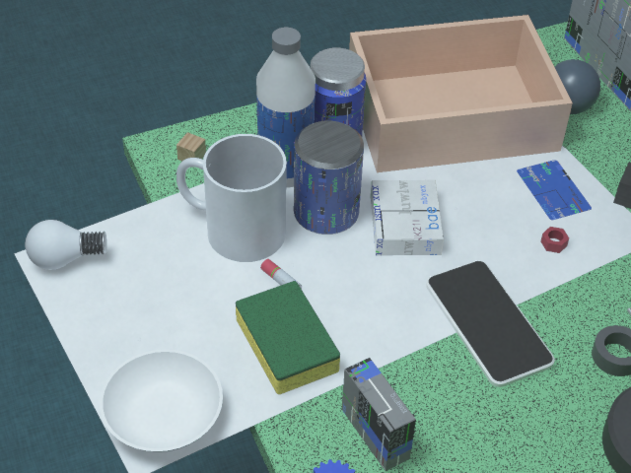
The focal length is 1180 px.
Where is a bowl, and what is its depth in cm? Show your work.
Position in the image: (161, 400)
Endpoints: (100, 400), (222, 400)
Size in the image = 222 - 100 = 122 px
True size ≈ 11.6 cm
Depth = focal length × true size / size in the image = 1180 × 11.6 / 122 = 112.2 cm
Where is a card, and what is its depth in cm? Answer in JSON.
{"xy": [553, 189], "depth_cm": 136.4}
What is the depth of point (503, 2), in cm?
286.6
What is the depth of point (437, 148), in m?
1.366
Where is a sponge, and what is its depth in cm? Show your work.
Position in the image: (287, 337)
Endpoints: (254, 354), (318, 319)
Size in the image = √((318 - 254)² + (354 - 319)²) = 73 px
True size ≈ 7.3 cm
Depth = focal length × true size / size in the image = 1180 × 7.3 / 73 = 118.0 cm
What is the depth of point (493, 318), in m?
1.225
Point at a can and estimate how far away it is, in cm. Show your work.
Position in the image: (327, 176)
Endpoints: (328, 121), (328, 234)
Size in the image = 234 - 121 = 113 px
True size ≈ 12.5 cm
Depth = focal length × true size / size in the image = 1180 × 12.5 / 113 = 130.5 cm
